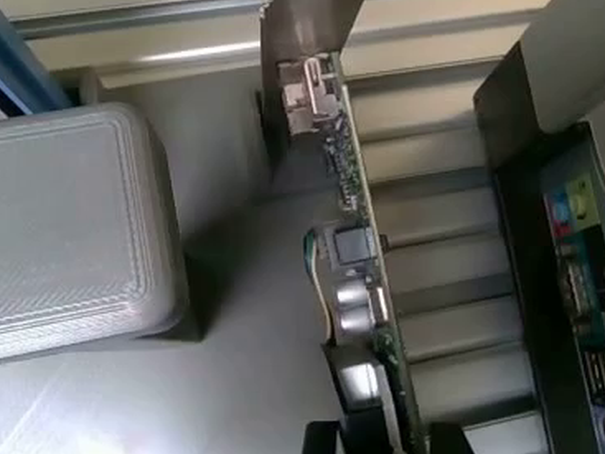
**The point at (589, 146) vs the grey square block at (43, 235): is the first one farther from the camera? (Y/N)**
Y

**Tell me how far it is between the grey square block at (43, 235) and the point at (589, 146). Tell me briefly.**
My estimate is 151 mm.

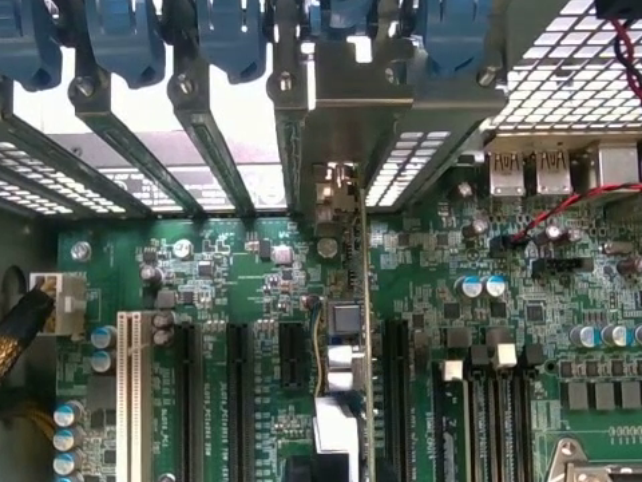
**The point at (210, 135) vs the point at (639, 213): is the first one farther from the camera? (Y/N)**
N

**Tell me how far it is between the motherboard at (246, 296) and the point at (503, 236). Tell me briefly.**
My estimate is 105 mm.

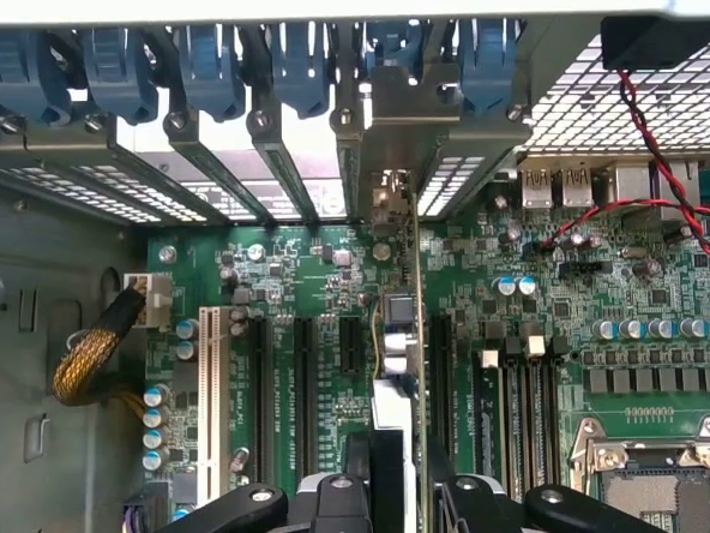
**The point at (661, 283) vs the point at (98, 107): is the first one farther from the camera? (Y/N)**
Y

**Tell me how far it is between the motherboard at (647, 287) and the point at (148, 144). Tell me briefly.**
My estimate is 217 mm.

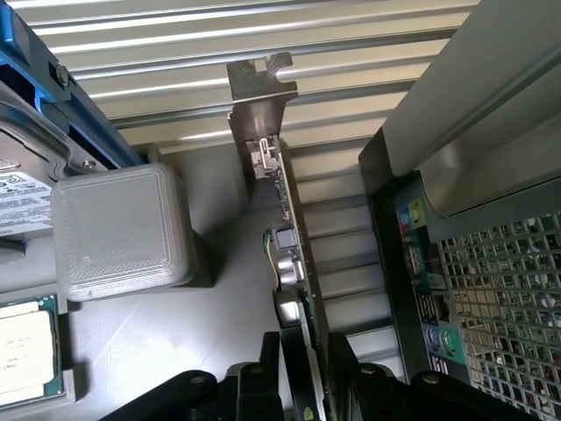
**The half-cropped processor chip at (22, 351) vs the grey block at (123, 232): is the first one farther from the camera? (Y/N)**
Y

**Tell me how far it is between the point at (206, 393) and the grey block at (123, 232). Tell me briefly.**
My estimate is 46 mm.

